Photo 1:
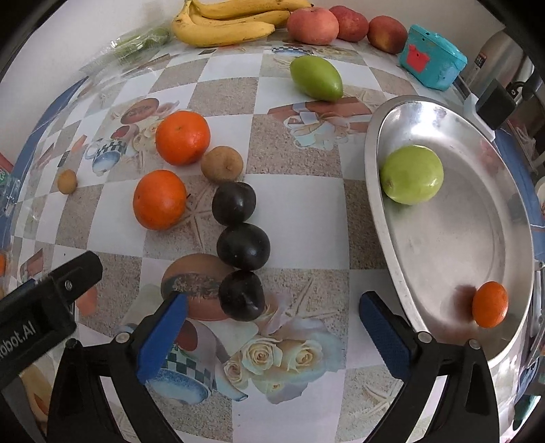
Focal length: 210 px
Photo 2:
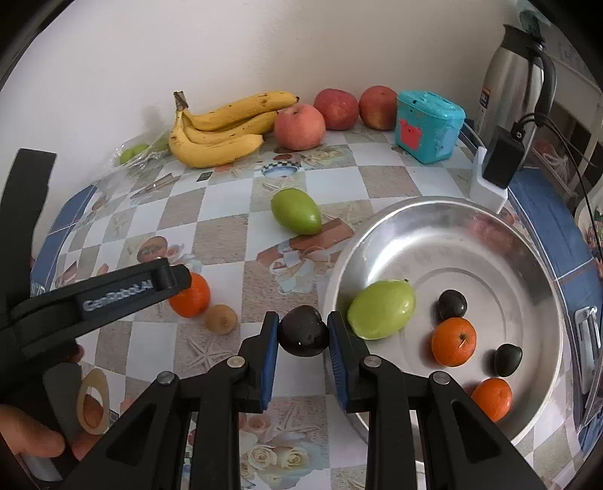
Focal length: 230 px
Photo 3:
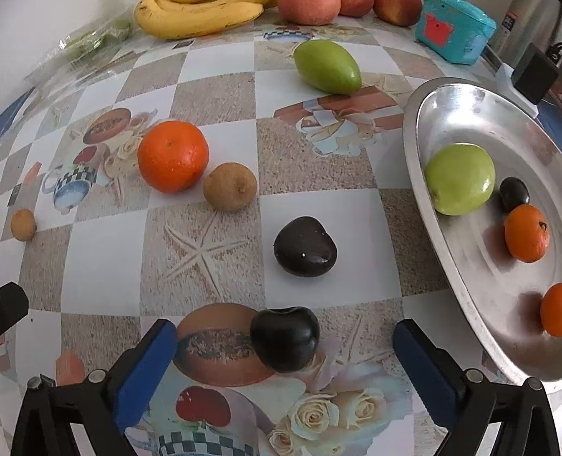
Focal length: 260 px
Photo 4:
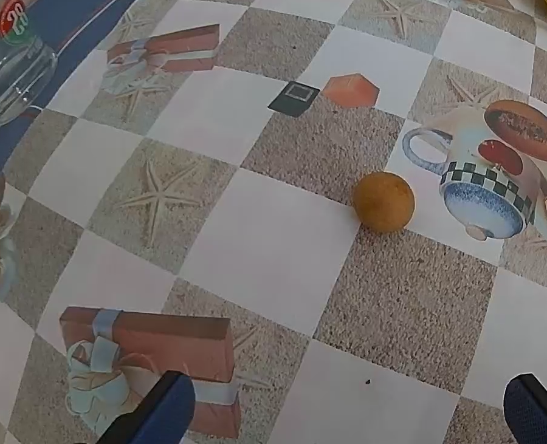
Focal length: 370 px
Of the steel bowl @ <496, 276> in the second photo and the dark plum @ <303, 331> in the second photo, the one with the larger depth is the steel bowl.
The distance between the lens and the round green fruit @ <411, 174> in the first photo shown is 101 mm.
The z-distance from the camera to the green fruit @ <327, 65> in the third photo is 149 mm.
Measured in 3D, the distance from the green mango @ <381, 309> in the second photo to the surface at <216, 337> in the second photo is 138 mm.
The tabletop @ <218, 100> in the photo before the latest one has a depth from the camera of 173 mm.
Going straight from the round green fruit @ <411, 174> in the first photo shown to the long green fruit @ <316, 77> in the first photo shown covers 111 mm.
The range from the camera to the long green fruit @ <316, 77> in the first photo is 135 mm.
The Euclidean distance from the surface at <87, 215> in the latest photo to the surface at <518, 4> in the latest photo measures 367 mm.
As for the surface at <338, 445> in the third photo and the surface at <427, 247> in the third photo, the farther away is the surface at <427, 247> in the third photo.
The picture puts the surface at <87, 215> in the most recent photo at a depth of 192 mm.
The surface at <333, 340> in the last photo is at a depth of 146 mm.
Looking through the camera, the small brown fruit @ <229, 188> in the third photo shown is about 119 mm away.
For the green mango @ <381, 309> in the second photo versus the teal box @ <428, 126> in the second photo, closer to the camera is the green mango.
